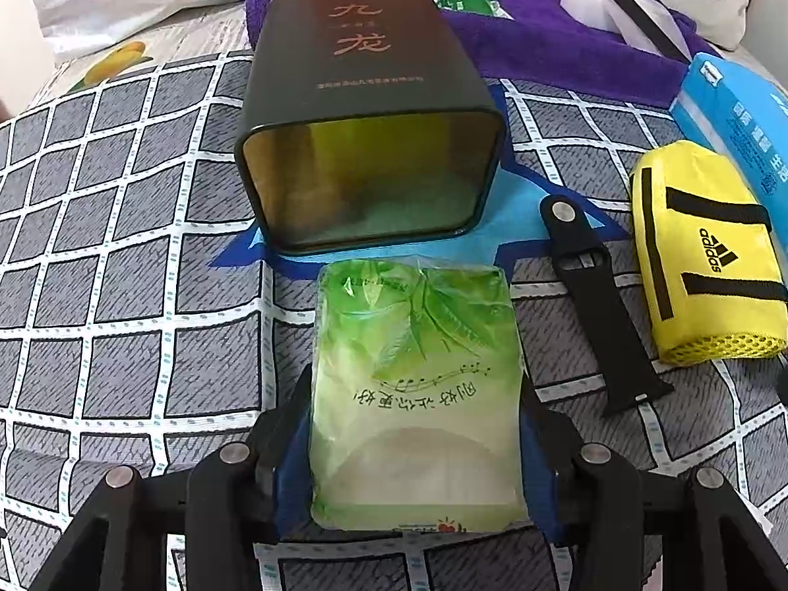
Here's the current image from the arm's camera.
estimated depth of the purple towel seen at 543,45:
7.7 inches
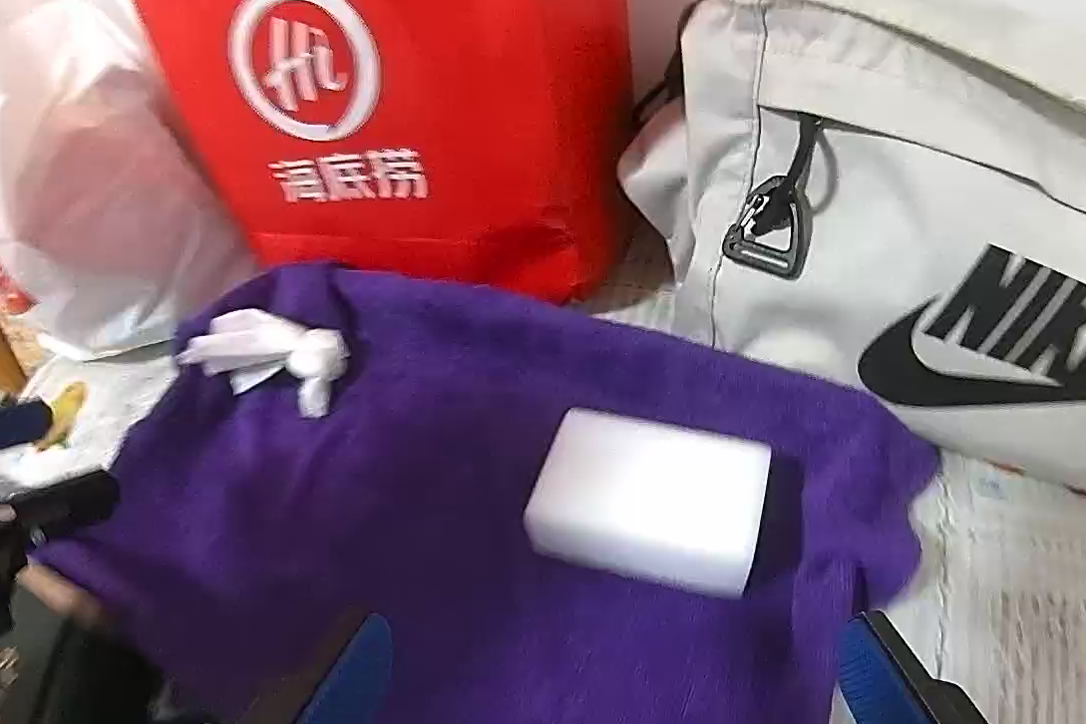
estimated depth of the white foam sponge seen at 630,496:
8.3 inches
